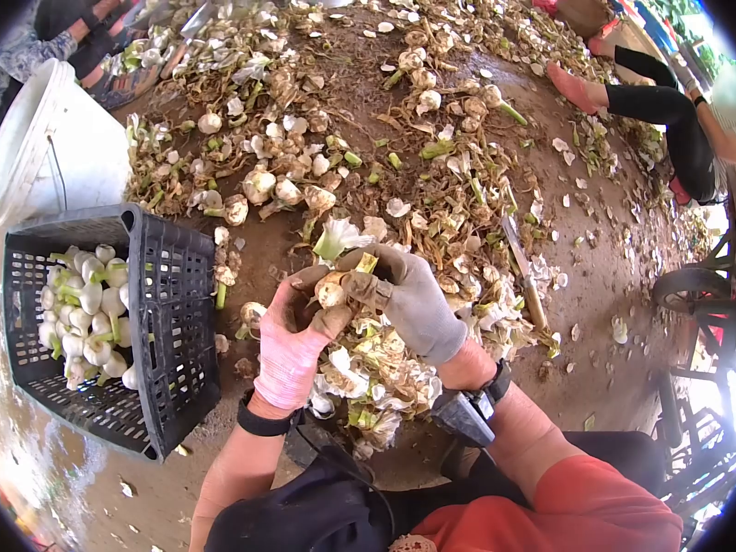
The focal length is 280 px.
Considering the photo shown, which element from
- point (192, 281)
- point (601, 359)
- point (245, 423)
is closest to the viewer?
point (245, 423)

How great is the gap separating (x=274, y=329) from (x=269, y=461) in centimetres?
14.4

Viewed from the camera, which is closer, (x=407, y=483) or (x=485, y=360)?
(x=485, y=360)

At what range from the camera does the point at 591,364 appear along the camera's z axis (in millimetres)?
568

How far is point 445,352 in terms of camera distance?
0.243 m

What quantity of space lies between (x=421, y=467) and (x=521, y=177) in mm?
659

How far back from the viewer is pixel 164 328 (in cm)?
27.8

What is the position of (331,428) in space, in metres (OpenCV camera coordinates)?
(-0.064, 0.272, 0.450)

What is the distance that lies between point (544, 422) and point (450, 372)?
143 mm

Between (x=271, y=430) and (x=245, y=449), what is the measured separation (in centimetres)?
3.6

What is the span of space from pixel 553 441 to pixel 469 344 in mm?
155

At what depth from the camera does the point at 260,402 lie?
232mm

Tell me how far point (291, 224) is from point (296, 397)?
304mm

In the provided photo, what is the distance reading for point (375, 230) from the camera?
0.465 meters

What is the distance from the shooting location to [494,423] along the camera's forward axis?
24.8 centimetres

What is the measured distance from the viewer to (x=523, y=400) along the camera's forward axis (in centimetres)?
25.3

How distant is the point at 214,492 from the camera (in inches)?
7.88

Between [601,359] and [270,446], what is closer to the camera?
[270,446]

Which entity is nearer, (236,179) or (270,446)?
(270,446)

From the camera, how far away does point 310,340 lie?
0.779ft

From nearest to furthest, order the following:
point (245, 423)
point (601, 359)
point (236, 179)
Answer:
1. point (245, 423)
2. point (236, 179)
3. point (601, 359)

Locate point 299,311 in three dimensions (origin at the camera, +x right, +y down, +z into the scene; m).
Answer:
(-0.069, 0.036, 0.281)

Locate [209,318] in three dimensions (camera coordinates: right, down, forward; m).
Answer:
(-0.271, 0.074, 0.427)
